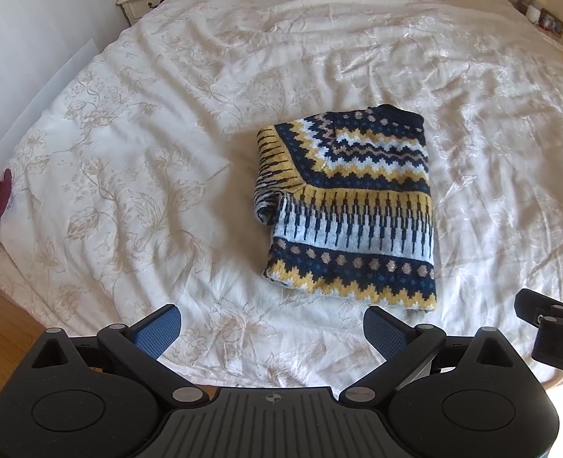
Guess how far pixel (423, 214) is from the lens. 30.3 cm.
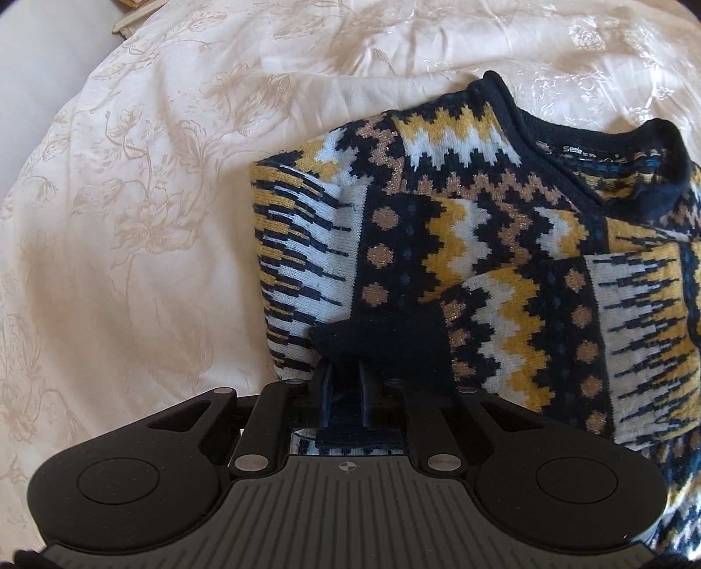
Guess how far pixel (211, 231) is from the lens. 18.3 cm.
